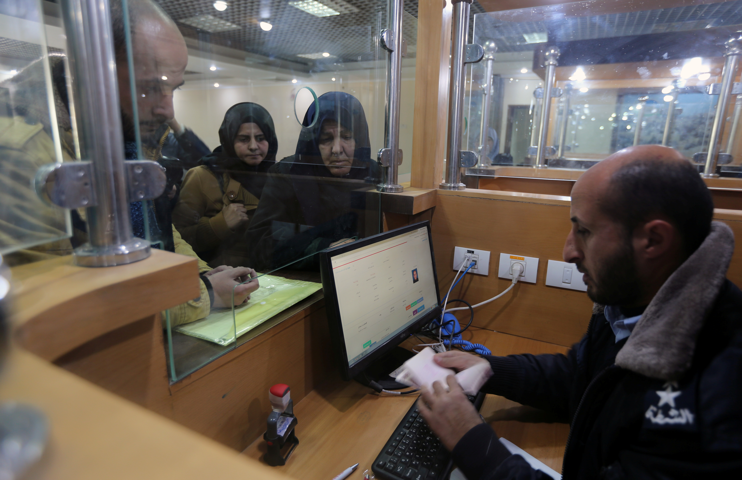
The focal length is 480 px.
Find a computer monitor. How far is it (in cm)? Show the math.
Position in the image: (379, 294)
Opposite edges: (341, 371), (422, 221)
Size in the image = √((422 − 341)² + (371 − 221)²) = 170 px
Actual size ≈ 44.3 cm
Depth = focal length × actual size ÷ size in the image = 480 × 44.3 ÷ 170 = 125.1 cm
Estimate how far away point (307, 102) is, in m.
1.655
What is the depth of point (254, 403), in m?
1.075
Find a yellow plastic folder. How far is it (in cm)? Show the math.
Position in the image: (251, 310)
Opposite edges: (176, 331), (320, 284)
Size in the image = √((320 − 176)² + (331 − 284)²) = 151 px
Actual size ≈ 35.6 cm
Depth = focal length × actual size ÷ size in the image = 480 × 35.6 ÷ 151 = 113.2 cm
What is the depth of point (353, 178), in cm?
166.8
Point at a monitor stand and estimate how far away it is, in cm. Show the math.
Position in the image: (385, 369)
Opposite edges: (361, 384), (414, 352)
Size in the image = √((414 − 361)² + (384 − 352)²) = 62 px
Actual size ≈ 17.0 cm
Depth = focal length × actual size ÷ size in the image = 480 × 17.0 ÷ 62 = 131.6 cm
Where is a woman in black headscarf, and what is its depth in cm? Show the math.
Position in the image: (316, 187)
Opposite edges: (276, 267), (358, 101)
Size in the image = √((358 − 276)² + (267 − 101)²) = 185 px
Actual size ≈ 63.3 cm
Depth = focal length × actual size ÷ size in the image = 480 × 63.3 ÷ 185 = 164.2 cm
